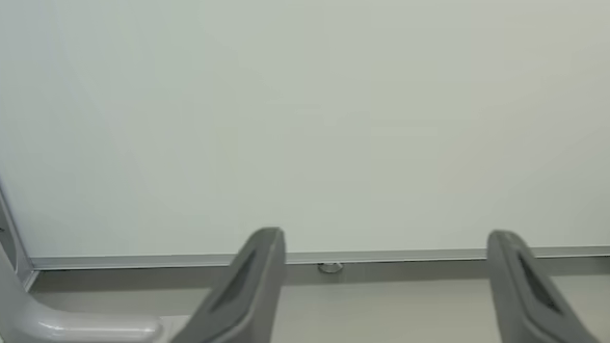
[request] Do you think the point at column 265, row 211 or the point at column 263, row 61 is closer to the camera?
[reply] The point at column 263, row 61, I think.
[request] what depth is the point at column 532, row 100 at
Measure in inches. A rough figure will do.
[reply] Looks like 23 in.
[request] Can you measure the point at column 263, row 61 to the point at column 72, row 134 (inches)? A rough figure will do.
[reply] Around 9 in.
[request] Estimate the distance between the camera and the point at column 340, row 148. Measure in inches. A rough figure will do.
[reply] Looks like 24 in.
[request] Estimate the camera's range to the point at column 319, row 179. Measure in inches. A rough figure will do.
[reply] 25 in, roughly.
